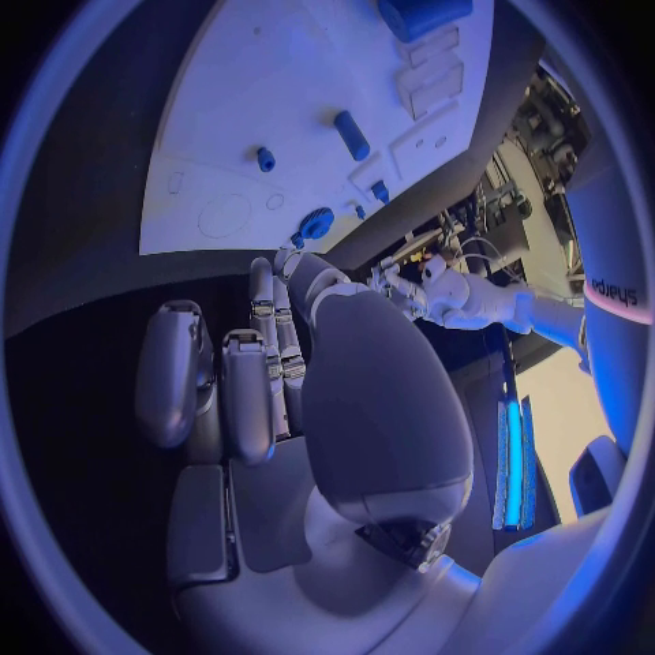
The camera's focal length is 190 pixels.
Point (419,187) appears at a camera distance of 33.8 centimetres.
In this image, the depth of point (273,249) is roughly 30.6 centimetres.
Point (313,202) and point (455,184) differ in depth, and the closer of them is point (313,202).
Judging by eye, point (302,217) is 26.1 centimetres from the camera.
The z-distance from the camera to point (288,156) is 15.0 centimetres.
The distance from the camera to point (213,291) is 28.9 centimetres.
